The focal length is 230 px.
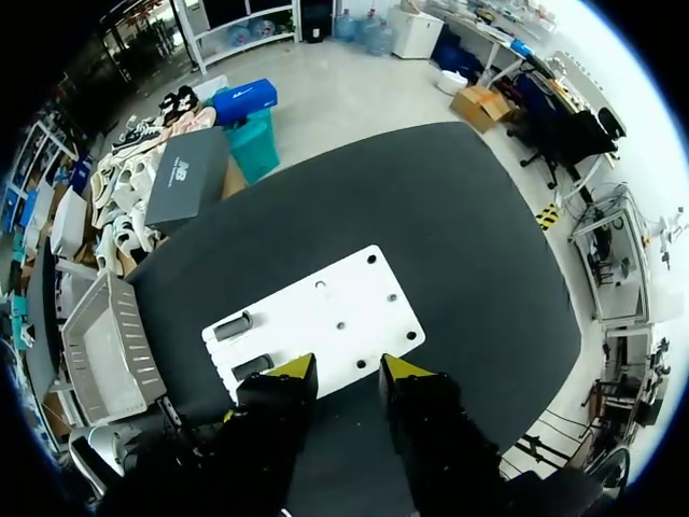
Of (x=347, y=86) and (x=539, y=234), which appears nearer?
(x=539, y=234)

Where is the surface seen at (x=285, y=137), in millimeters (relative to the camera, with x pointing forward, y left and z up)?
(1251, 411, 864)

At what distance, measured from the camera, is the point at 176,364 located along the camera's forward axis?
10.81 inches

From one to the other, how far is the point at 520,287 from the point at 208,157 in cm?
82.2

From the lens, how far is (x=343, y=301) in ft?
1.01

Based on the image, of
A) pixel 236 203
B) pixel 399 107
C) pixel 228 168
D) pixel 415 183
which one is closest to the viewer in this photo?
pixel 236 203

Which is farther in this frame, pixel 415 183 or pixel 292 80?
pixel 292 80

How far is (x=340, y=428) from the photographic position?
10.95 inches

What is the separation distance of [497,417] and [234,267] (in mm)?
534

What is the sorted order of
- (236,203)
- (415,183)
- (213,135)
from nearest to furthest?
(236,203) < (415,183) < (213,135)

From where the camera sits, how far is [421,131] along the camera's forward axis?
0.40 metres

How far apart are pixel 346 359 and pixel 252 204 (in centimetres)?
28.0

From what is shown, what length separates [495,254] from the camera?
13.76 inches

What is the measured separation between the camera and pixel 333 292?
0.31 metres

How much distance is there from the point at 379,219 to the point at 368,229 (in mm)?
26

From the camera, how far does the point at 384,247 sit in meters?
0.34

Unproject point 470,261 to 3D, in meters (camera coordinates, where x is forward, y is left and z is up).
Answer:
(0.342, -0.204, 0.016)

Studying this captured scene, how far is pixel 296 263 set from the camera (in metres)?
0.32

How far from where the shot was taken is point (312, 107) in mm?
1329

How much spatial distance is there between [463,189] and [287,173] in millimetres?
320

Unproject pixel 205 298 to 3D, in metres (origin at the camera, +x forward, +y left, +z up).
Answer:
(0.301, 0.225, -0.044)

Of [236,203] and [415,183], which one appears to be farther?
[415,183]
